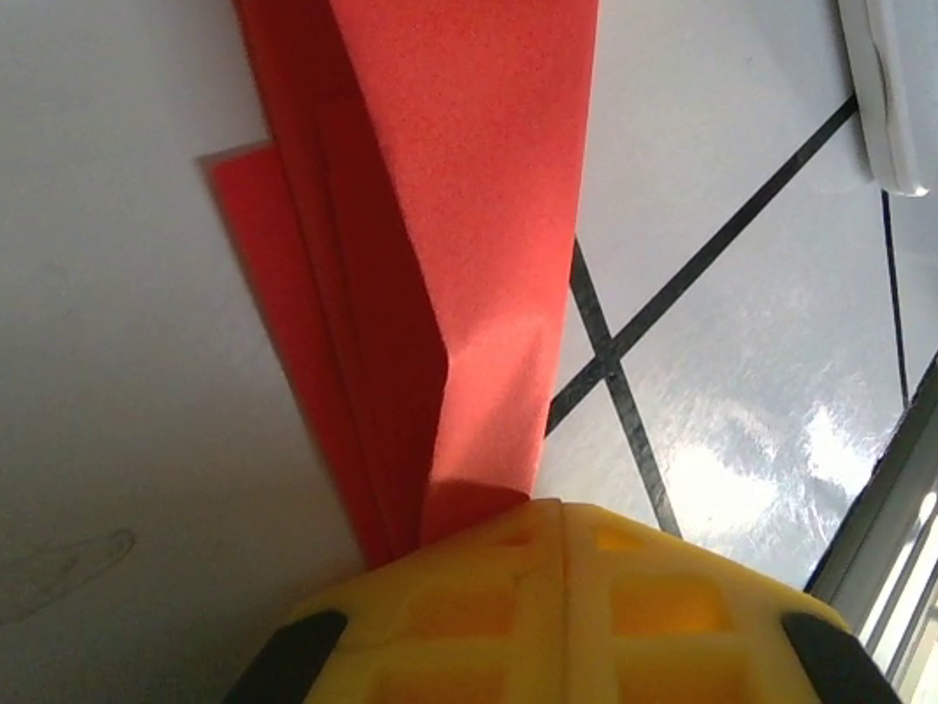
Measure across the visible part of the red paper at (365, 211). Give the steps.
Real size ≈ 3.8 cm
Edges: (225, 211), (575, 211)
Apparent size = 575 - 225 = 350 px
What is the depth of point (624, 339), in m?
0.104
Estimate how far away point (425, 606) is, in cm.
6.9
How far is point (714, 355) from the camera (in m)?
0.122
